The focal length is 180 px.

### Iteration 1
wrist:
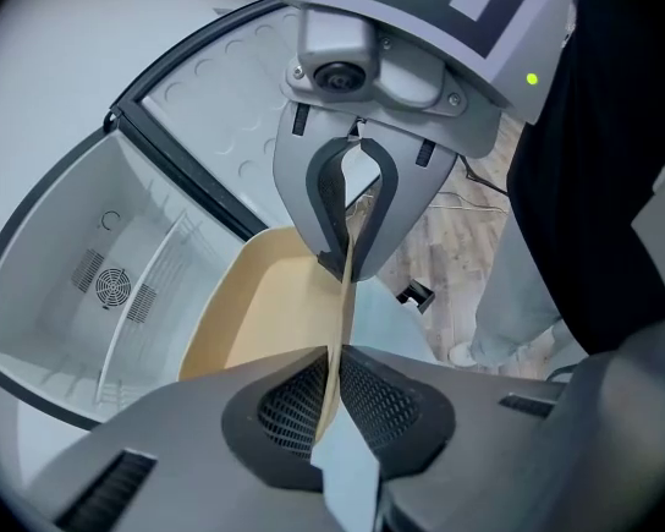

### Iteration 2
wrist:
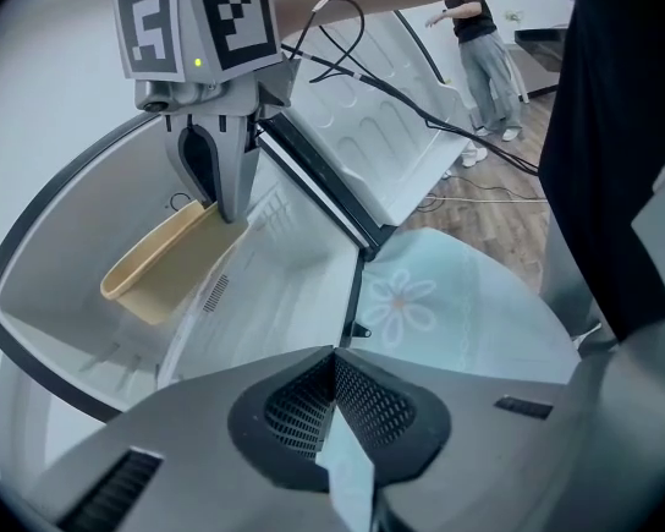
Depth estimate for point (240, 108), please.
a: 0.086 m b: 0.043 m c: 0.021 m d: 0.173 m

a

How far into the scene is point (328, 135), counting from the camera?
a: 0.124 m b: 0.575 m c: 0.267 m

c

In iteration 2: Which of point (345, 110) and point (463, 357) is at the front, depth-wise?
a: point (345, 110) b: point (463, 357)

b

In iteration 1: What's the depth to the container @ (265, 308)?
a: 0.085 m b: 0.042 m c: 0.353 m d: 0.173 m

d

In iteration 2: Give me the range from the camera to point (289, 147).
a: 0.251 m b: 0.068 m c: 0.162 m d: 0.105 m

a

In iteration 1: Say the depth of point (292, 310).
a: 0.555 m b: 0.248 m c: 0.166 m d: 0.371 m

c

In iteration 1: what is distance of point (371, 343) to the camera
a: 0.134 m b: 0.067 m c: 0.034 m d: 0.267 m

d

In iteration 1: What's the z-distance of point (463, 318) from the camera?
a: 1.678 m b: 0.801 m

b

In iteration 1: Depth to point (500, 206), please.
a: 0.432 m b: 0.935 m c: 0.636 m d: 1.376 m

b

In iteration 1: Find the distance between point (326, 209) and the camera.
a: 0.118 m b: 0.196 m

a

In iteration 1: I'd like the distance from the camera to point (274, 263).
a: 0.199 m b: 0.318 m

a

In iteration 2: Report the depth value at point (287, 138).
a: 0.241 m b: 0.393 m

a

